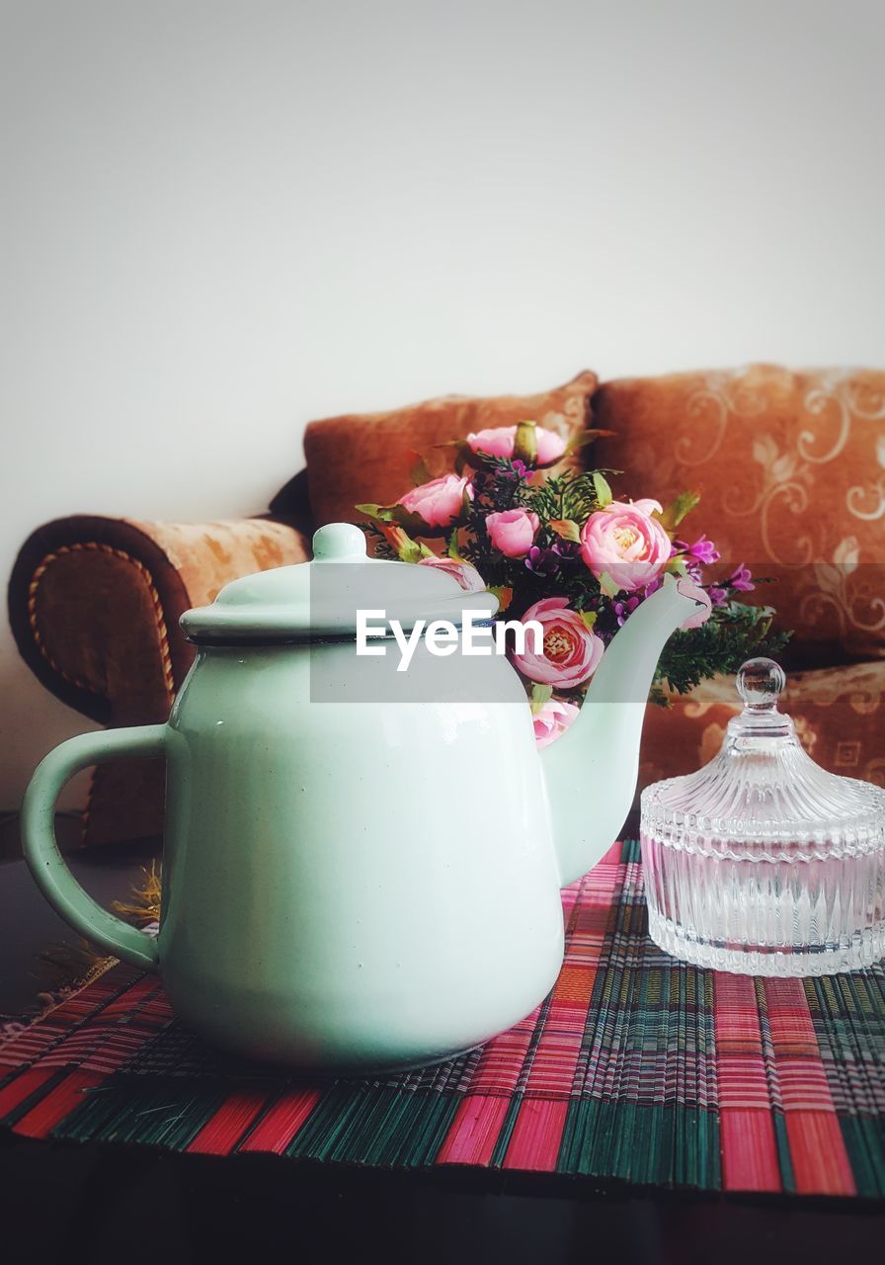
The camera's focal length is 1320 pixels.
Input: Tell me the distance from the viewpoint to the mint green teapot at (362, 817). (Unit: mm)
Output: Its depth is about 432mm.
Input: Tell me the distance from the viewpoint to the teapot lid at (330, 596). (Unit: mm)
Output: Its depth is about 455mm.
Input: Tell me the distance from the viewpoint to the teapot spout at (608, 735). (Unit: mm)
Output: Its depth is about 502mm.
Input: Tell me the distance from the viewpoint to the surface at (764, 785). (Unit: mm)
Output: Its depth is about 509mm.
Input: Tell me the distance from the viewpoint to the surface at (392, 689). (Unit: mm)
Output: Its depth is about 444mm.
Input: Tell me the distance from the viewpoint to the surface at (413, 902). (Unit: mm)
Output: Its depth is about 433mm.
